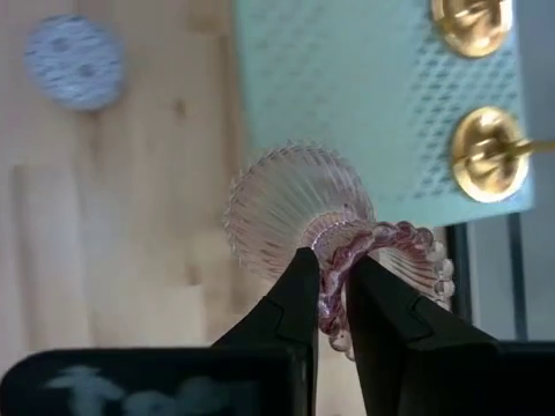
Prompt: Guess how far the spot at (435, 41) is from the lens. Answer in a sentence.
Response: The depth of the spot at (435, 41) is 10.0in.

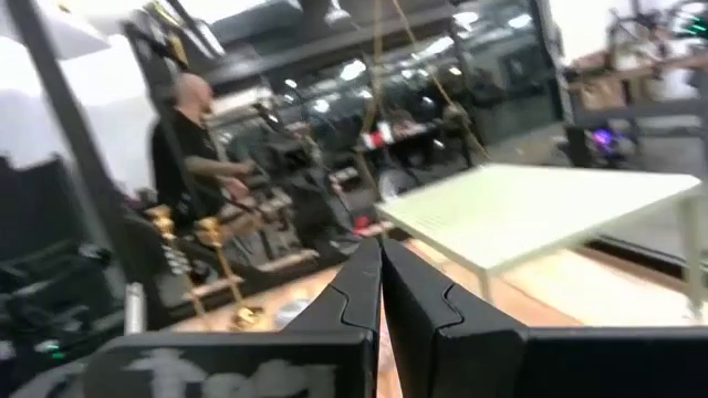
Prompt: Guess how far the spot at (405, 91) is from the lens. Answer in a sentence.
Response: The depth of the spot at (405, 91) is 175.9in.

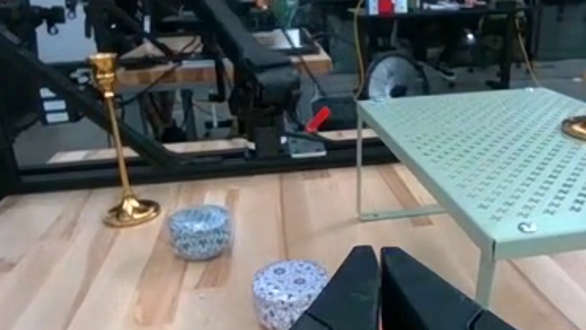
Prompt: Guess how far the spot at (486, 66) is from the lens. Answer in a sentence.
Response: The depth of the spot at (486, 66) is 180.0in.

